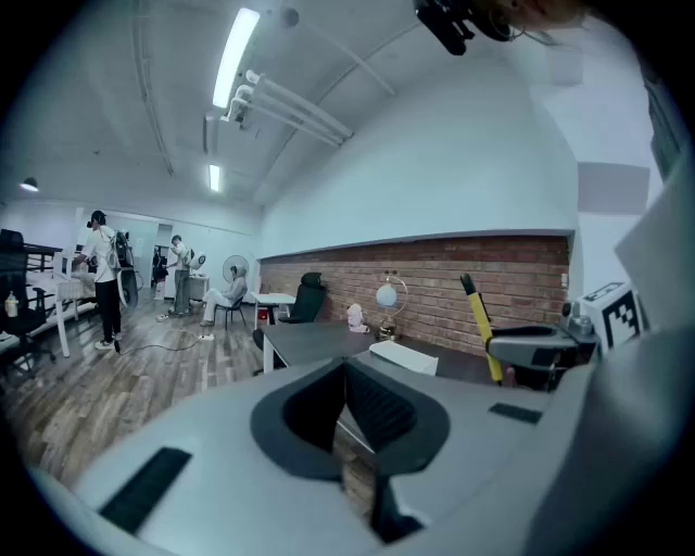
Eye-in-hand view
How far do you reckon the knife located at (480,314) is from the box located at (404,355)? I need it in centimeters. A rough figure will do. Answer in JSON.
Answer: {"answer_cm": 51}
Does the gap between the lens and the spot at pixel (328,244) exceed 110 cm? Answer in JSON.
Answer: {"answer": true}
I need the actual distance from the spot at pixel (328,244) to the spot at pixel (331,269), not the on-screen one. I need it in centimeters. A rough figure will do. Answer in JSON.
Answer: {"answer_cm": 29}
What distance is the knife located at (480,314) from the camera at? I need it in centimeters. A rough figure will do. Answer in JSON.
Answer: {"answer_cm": 17}
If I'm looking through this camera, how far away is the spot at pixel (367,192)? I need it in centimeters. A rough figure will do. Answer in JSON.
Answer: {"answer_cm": 130}
